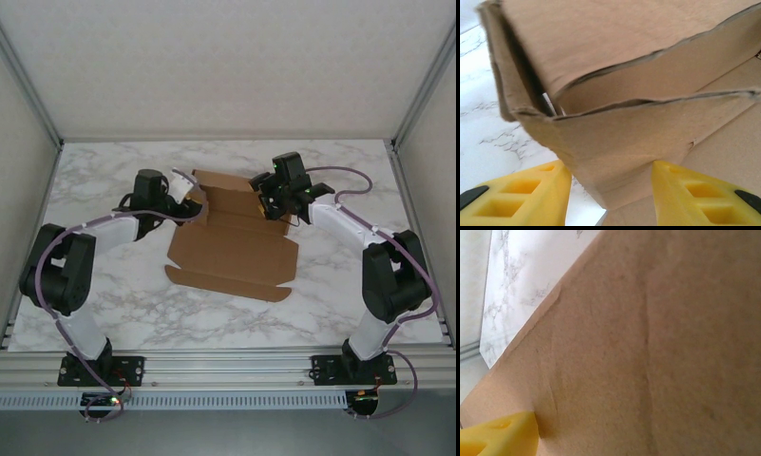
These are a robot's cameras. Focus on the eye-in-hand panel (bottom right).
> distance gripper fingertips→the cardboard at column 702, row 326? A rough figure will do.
6 cm
